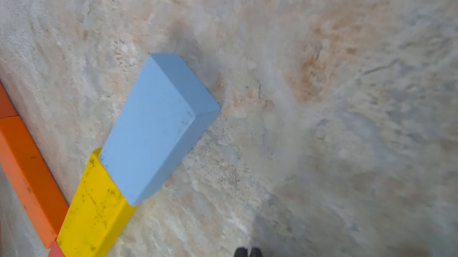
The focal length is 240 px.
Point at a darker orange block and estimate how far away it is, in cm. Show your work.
Pixel: (19, 157)
Opposite edges: (14, 188), (49, 170)
Size in the image = √((49 − 14)² + (188 − 170)²) = 39 px
Real size ≈ 2.8 cm
Distance from the camera = focal length × real size / size in the image = 240 × 2.8 / 39 = 17.2 cm
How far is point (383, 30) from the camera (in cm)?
6.6
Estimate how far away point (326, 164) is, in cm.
8.0
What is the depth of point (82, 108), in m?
0.14
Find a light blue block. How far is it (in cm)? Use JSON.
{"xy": [171, 109], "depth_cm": 9.0}
